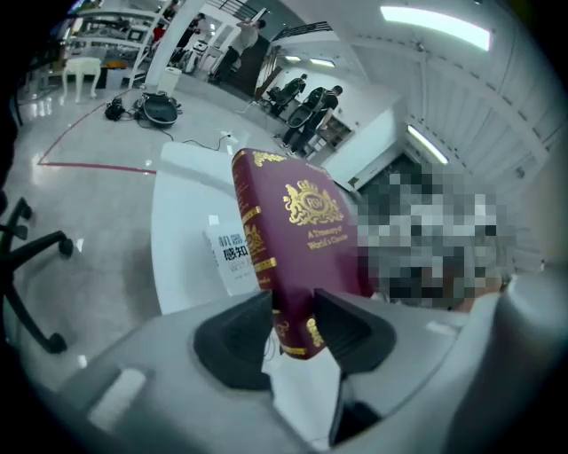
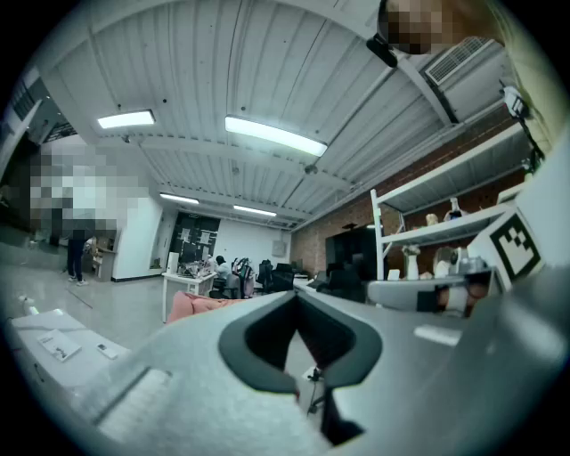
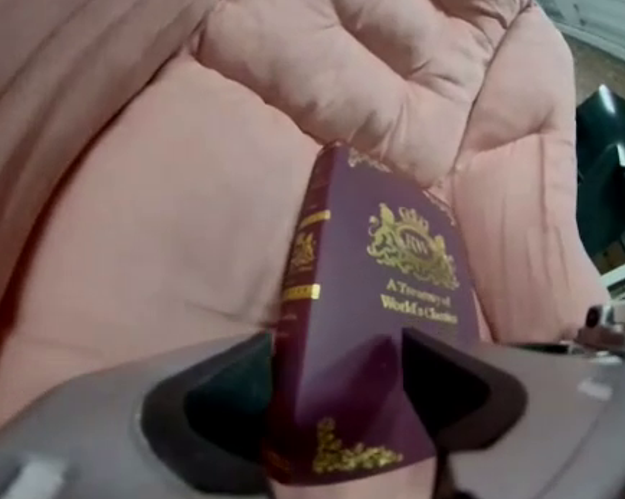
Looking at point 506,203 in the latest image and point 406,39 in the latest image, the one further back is point 506,203 in the latest image.
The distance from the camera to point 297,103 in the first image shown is ten feet.
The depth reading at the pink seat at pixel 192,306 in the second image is two feet.
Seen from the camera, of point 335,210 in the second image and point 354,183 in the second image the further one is point 335,210 in the second image.
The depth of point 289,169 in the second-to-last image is seven feet.
